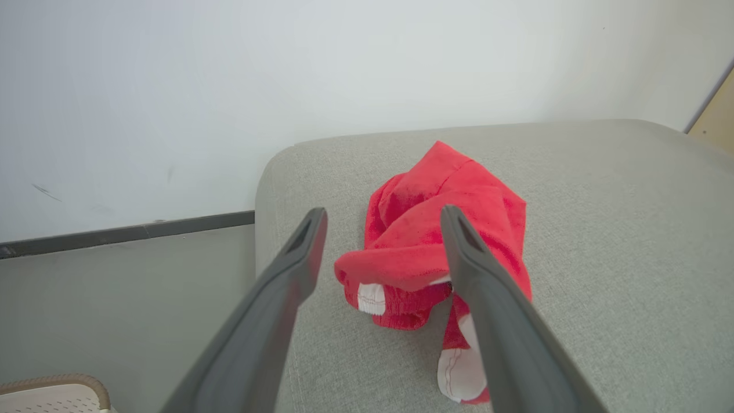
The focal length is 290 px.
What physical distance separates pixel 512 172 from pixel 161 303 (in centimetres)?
77.0

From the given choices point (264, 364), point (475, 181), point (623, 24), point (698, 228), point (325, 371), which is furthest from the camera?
point (623, 24)

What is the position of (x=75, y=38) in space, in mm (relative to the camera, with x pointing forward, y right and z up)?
(497, -503, 291)

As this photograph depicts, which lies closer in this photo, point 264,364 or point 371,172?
point 264,364

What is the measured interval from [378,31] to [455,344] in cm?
61.8

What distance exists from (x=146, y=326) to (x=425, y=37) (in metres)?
0.861

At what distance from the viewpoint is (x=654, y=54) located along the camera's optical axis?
0.794 meters

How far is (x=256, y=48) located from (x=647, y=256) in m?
0.696

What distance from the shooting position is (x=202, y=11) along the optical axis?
524 millimetres

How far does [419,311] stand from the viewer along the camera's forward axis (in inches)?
7.77

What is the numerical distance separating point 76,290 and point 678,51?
5.643 feet

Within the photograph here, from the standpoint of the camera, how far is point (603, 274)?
0.286 metres

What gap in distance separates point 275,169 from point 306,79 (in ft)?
0.923

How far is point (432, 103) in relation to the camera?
73.2cm

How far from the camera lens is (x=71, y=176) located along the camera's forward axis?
62.1 cm

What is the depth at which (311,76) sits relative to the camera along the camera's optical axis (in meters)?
0.632

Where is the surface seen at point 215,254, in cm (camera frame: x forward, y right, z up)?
(77.1, -40.7, -12.9)

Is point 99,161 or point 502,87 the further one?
point 502,87

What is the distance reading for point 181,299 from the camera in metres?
0.656

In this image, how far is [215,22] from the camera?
1.765 feet

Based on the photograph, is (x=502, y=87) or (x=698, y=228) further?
(x=502, y=87)

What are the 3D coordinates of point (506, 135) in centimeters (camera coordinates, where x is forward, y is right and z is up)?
(54.2, 26.0, 13.2)

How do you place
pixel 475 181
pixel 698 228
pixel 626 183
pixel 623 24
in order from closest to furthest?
1. pixel 475 181
2. pixel 698 228
3. pixel 626 183
4. pixel 623 24
